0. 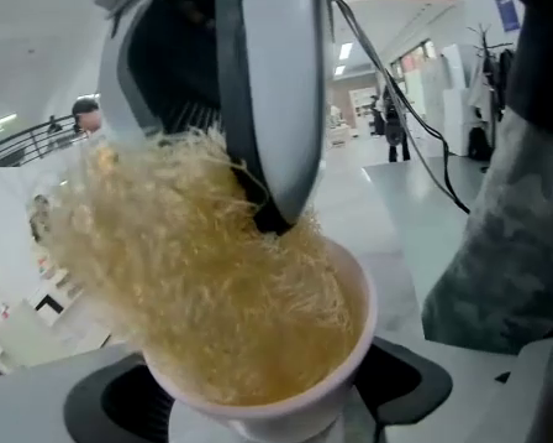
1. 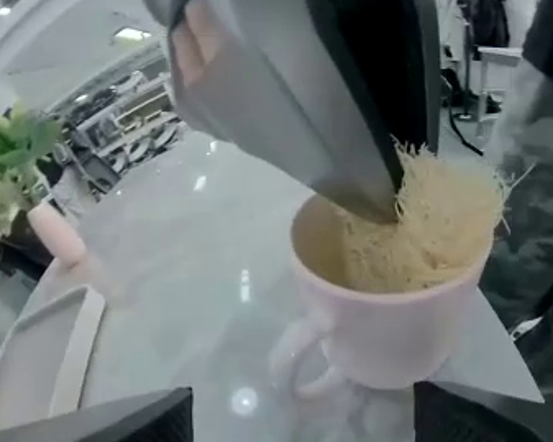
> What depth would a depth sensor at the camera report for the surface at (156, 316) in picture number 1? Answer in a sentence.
I'd say 8.7in.
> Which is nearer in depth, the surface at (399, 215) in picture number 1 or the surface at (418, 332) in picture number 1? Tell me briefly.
Should be the surface at (418, 332) in picture number 1.
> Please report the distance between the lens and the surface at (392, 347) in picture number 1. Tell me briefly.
Depth: 2.9in.
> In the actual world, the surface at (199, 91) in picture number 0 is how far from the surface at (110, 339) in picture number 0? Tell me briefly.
About 12.0in, straight-line.
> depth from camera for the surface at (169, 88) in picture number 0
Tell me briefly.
About 2.7in from the camera.
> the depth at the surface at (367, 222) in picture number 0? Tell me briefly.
9.5in, roughly.
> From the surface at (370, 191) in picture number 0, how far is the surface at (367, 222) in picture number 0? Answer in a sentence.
I'd say 4.5in.
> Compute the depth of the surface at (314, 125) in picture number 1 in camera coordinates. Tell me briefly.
2.6in from the camera.
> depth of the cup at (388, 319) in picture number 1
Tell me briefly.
2.7in or so.
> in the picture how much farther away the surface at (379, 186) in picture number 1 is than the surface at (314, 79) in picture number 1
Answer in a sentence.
It's 0.9in deeper.
